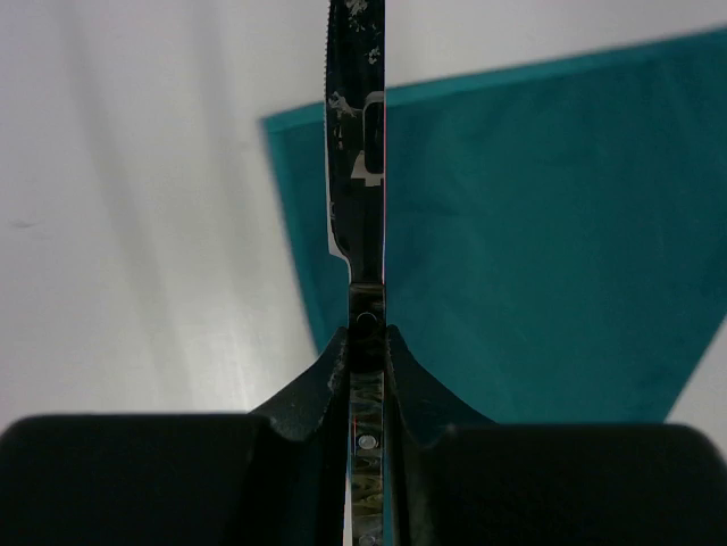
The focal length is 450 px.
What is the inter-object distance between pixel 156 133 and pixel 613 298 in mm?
315

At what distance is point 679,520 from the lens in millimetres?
29

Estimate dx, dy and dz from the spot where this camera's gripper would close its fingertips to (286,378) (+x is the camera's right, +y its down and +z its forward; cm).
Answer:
(-5.0, 4.5, 12.5)

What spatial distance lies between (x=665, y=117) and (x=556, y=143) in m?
0.087

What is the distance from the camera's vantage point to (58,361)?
0.253 m

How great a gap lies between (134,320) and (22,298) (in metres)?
0.061

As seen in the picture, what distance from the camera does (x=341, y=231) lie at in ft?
0.462

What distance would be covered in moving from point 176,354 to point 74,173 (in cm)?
11.8

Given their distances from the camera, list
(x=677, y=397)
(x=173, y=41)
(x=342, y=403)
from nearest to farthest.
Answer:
(x=342, y=403) < (x=173, y=41) < (x=677, y=397)

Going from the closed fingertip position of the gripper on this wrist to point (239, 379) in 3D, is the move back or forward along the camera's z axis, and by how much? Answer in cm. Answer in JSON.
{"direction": "forward", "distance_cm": 12.0}

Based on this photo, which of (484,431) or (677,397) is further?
(677,397)

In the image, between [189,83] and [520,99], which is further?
[520,99]

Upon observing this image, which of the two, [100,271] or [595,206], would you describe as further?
[595,206]

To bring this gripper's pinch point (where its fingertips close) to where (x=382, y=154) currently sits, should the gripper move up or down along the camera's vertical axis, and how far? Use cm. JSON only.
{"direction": "up", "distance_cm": 5.5}

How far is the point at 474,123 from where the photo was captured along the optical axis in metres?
0.286

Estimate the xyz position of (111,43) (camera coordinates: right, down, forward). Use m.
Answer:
(-0.146, -0.130, 0.248)

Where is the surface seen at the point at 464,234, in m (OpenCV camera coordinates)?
(0.061, -0.026, 0.289)

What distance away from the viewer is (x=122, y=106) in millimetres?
251

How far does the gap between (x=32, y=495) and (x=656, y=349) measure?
37.1 centimetres

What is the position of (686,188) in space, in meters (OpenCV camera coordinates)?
(0.227, -0.062, 0.315)

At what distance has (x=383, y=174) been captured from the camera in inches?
5.37

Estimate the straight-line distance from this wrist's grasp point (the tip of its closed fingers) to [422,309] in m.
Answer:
0.142

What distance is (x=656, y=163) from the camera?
1.017 ft

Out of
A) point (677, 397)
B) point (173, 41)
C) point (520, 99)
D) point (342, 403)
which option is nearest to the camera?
point (342, 403)

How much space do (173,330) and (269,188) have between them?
0.102 metres

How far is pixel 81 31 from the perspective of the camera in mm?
246

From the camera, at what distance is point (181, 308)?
262mm
